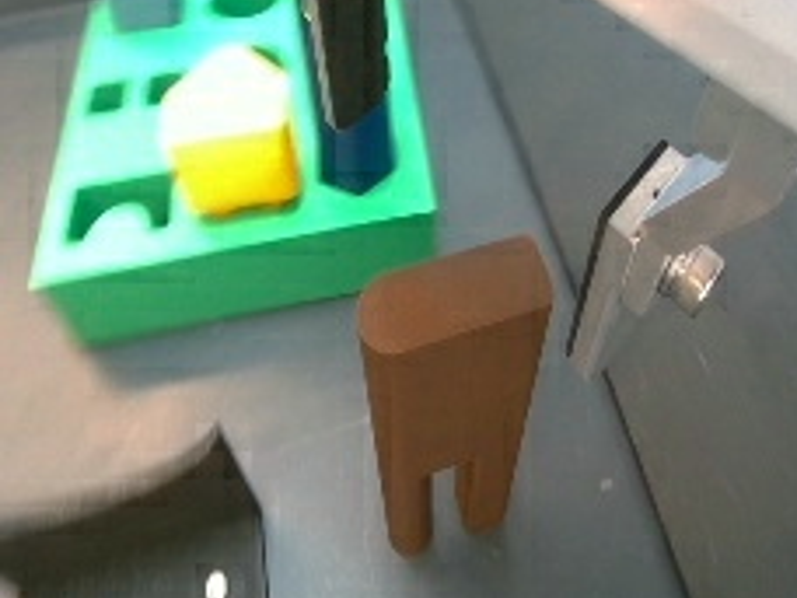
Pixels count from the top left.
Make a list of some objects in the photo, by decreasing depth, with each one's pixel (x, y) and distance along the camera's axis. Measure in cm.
dark blue block: [358, 159]; 31.5 cm
yellow block: [228, 141]; 28.4 cm
brown two-pronged block: [452, 347]; 17.1 cm

